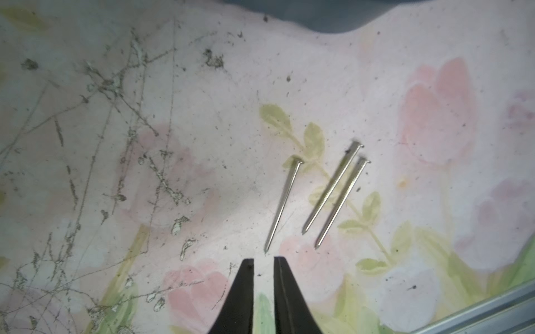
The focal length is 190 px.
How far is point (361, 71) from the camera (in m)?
0.120
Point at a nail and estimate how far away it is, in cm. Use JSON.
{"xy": [363, 160], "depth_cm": 13.3}
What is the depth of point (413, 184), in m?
0.138
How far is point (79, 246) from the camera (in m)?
0.142
